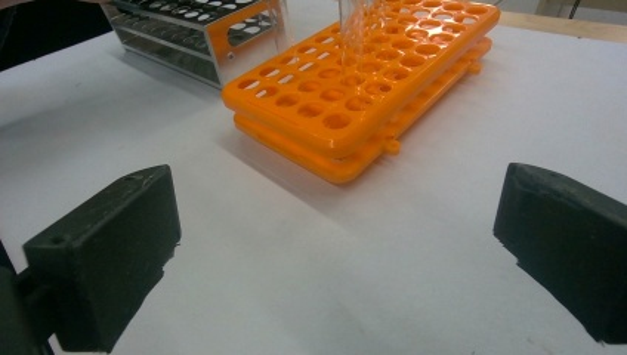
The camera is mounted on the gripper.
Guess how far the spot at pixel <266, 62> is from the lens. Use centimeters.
27
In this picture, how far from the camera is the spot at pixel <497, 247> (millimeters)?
181
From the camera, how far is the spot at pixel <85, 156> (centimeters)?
29
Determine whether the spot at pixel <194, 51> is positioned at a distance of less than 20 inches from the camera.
yep
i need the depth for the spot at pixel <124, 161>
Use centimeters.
28
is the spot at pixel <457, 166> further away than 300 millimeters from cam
nope
